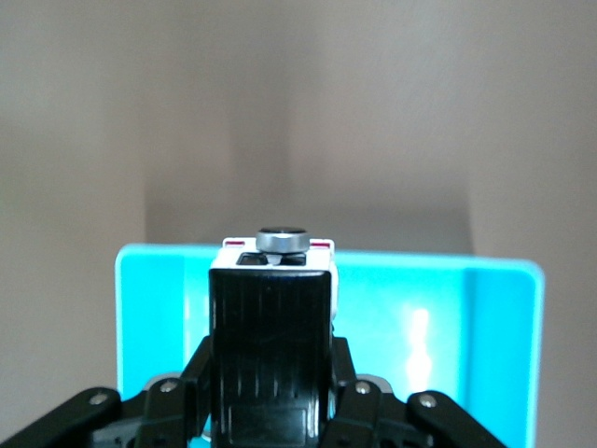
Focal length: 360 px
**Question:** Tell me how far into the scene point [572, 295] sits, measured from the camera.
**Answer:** 32.9 centimeters.

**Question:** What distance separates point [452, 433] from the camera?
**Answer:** 9.3 centimeters.

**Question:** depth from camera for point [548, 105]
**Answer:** 32.1 centimeters.

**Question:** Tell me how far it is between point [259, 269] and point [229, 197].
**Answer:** 24.8 centimeters.

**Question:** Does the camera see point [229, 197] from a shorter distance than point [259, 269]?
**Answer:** Nope.

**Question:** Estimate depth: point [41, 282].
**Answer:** 40.2 centimeters.

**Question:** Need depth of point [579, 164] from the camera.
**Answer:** 32.1 centimeters.

